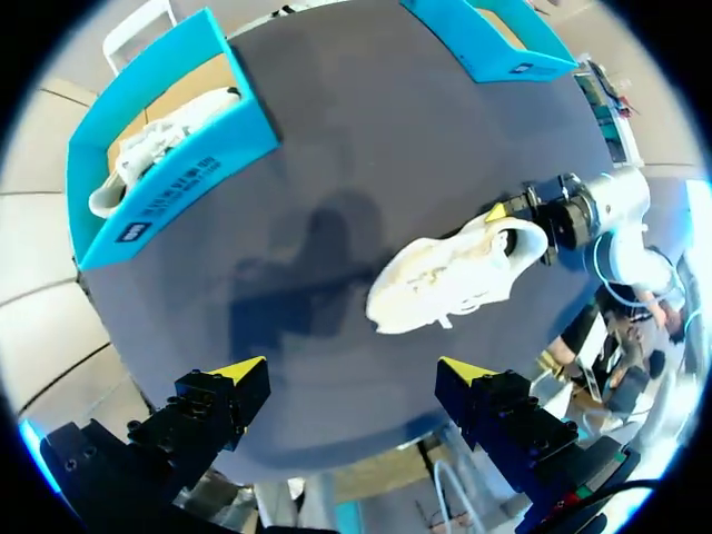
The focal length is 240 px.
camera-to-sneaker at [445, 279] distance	10.9 inches.
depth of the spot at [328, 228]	13.3 inches.
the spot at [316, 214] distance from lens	13.1 inches.
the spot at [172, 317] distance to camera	13.1 inches.
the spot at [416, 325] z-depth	11.9 inches.
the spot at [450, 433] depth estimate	27.7 inches.
